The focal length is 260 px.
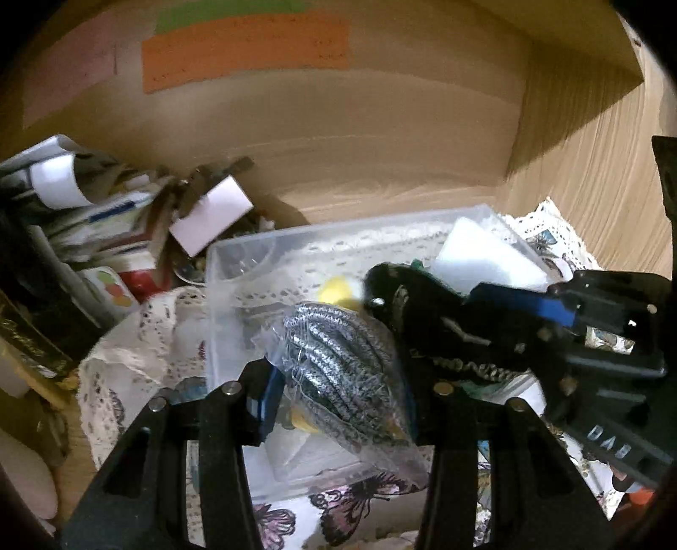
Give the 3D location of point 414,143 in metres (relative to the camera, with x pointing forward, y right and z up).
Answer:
(0.294, 0.099, 0.167)

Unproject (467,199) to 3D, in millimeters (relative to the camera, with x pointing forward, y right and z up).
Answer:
(391, 221, 125)

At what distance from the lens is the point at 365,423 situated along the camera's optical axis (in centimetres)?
8.2

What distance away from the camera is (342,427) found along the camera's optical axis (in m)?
0.082

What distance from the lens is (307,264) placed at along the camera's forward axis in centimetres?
25.6

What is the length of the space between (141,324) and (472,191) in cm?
47.6

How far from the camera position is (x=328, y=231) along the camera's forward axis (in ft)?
0.623

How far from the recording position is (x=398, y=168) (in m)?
0.313

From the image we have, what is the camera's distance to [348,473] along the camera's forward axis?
12.9 cm

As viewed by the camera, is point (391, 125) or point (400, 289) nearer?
point (400, 289)

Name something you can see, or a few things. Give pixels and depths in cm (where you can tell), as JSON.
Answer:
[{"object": "cap", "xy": [406, 296], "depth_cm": 13.0}, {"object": "yellow toy", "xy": [339, 288]}, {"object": "clear plastic bin", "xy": [237, 262]}]

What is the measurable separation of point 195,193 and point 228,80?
119mm

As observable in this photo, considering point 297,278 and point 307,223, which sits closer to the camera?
point 297,278

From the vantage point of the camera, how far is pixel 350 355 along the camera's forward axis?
9.2 cm

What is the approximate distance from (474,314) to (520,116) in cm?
41.7

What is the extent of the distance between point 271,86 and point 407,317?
0.238 metres

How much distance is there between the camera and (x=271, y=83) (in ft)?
0.643

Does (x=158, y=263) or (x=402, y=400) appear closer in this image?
(x=402, y=400)
